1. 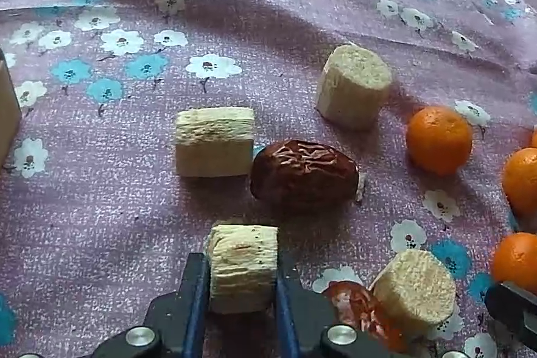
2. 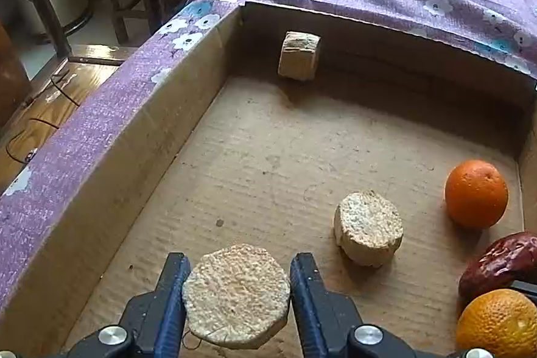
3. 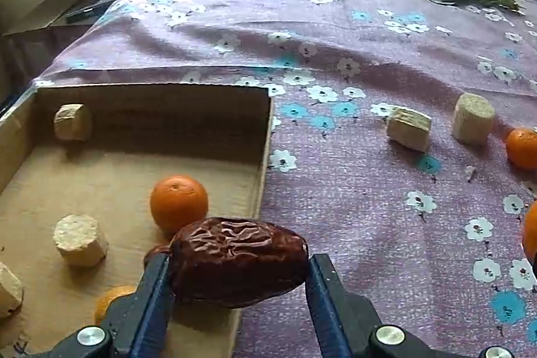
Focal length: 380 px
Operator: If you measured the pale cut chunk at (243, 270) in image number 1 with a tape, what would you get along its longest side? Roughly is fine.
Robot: Around 0.03 m.
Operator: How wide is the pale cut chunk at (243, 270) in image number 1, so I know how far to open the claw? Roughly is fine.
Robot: Around 0.02 m.
